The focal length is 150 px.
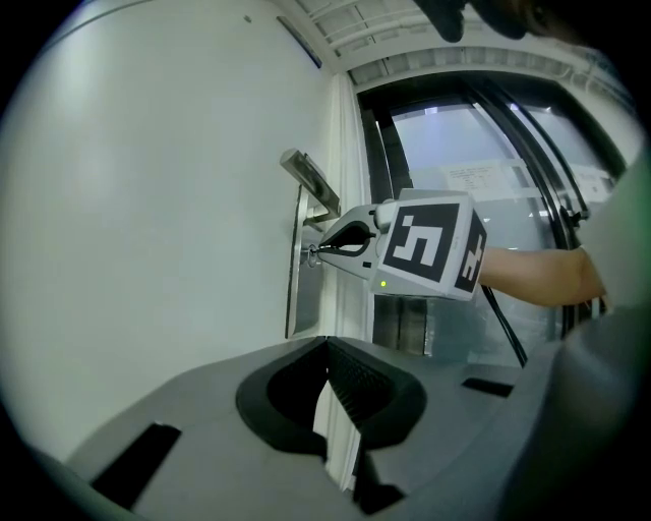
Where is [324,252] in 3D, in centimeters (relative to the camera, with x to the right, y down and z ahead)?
(-0.3, -1.1, 21.4)

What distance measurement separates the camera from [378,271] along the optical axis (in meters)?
0.127

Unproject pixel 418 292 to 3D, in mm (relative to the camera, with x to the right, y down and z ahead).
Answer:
(61, 21, 93)

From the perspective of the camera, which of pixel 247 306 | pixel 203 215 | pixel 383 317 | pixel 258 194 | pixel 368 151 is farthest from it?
pixel 368 151

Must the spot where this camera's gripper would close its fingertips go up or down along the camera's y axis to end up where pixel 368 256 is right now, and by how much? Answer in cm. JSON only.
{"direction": "up", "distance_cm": 5.8}

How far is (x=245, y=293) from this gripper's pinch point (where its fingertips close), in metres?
0.105

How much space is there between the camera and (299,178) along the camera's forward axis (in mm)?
152

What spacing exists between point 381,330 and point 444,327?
25.7 centimetres

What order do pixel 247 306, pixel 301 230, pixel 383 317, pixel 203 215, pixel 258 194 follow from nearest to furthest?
pixel 203 215 → pixel 247 306 → pixel 258 194 → pixel 301 230 → pixel 383 317

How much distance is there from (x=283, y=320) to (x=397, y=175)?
2.599ft

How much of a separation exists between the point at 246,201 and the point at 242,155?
0.201 feet

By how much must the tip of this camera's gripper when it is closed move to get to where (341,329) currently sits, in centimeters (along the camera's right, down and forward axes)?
(1.8, 7.2, 15.6)

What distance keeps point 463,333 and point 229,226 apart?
744 millimetres

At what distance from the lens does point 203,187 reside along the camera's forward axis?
0.115 meters

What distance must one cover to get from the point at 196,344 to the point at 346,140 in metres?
0.517

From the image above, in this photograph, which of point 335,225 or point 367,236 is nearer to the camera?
point 367,236

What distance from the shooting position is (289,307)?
20.2cm

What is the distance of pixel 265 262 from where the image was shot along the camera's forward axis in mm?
178

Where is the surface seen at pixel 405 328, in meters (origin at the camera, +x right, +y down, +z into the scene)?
(0.307, 0.264, 0.535)

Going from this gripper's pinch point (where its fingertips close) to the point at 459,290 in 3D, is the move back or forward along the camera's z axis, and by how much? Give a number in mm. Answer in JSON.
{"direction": "back", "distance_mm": 35}

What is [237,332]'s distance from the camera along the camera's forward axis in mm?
137

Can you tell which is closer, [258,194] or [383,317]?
[258,194]

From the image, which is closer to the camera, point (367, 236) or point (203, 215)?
point (203, 215)

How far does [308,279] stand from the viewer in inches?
8.99

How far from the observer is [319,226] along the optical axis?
10.03 inches

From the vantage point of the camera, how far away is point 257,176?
0.171 metres

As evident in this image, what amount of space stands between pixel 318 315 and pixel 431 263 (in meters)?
0.201
